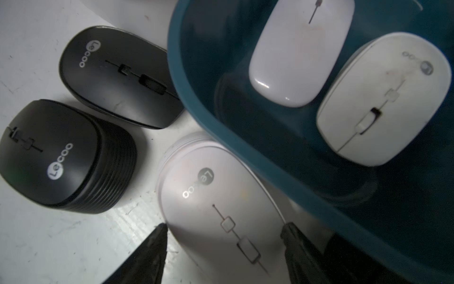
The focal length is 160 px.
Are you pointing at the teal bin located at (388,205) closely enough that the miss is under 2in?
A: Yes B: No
B
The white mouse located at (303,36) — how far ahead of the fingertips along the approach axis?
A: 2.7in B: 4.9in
A
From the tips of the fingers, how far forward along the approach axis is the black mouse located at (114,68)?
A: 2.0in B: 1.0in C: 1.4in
A
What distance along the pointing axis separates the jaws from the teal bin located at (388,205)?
0.5in.
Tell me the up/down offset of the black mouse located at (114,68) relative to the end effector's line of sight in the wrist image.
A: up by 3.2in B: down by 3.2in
A
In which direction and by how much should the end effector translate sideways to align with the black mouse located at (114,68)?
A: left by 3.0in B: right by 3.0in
A
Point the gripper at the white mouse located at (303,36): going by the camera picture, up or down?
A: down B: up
B
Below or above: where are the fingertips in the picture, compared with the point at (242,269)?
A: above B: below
A
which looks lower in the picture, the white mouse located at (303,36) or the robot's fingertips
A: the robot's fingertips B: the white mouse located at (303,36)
A
